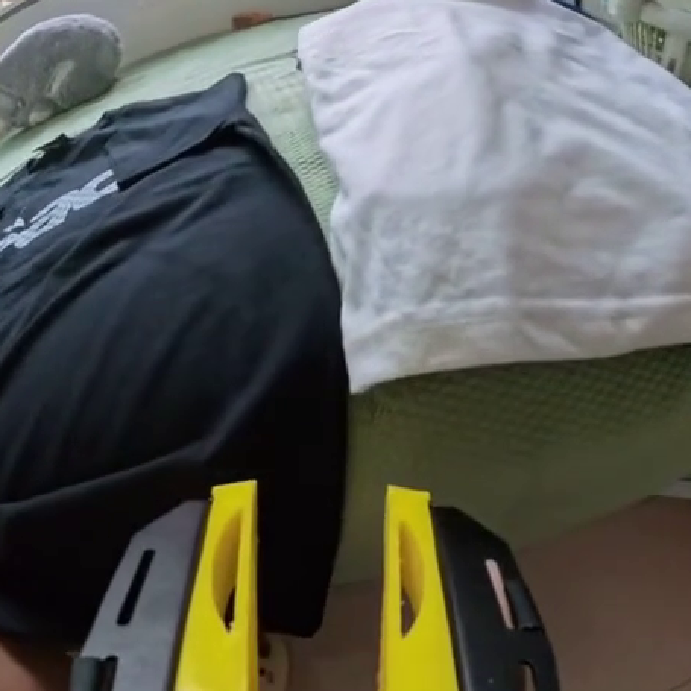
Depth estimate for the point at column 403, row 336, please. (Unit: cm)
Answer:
17.5cm.
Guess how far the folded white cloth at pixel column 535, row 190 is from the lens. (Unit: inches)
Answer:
7.3in.
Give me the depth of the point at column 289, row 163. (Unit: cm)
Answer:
34.8cm.
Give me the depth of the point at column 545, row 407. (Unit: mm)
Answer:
200mm.
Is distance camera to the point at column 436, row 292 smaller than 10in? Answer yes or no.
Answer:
Yes.
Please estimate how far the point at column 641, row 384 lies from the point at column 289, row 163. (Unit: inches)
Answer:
11.7in.
